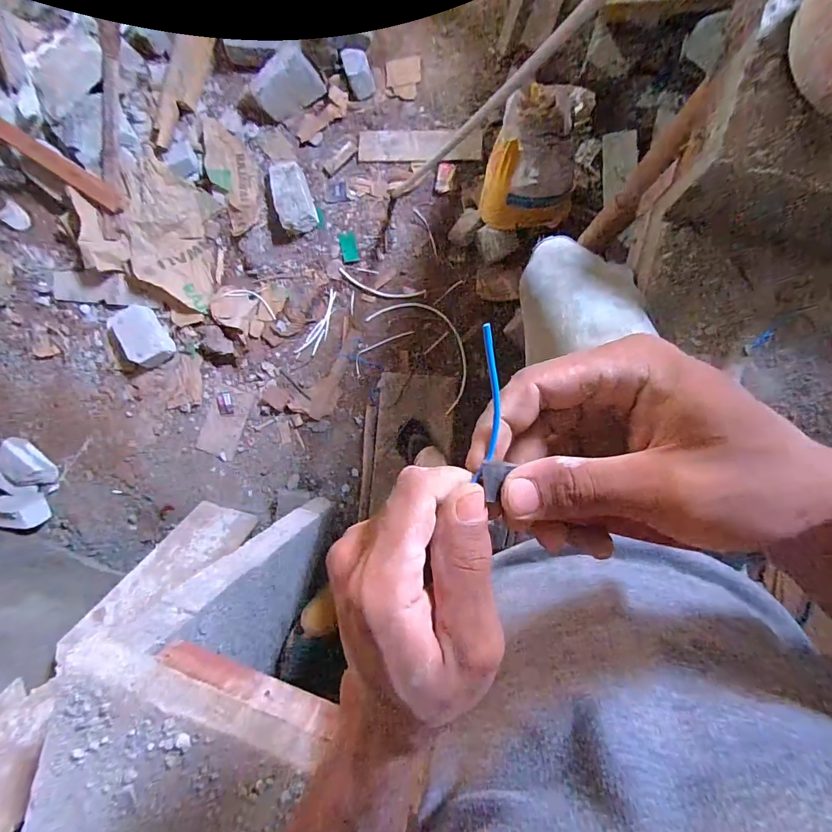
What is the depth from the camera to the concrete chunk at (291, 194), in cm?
133.7
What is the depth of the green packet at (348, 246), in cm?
137.4
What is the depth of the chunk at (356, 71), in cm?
126.9
